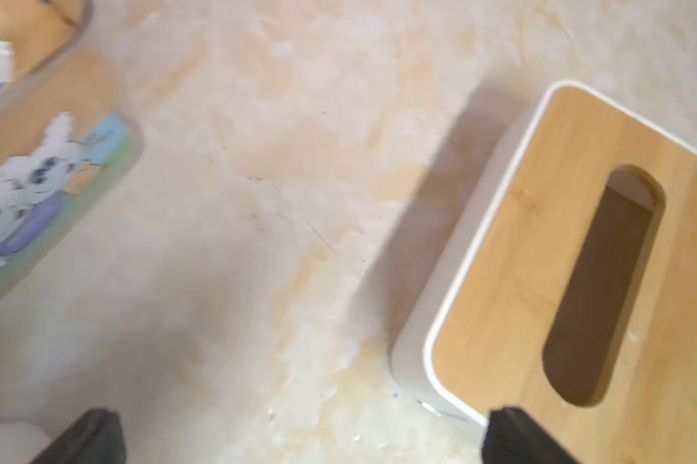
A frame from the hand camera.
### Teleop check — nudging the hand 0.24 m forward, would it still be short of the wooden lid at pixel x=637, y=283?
No.

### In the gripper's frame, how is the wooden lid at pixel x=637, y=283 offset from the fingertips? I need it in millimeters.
Right: 155 mm; down: 46 mm; forward: 104 mm.

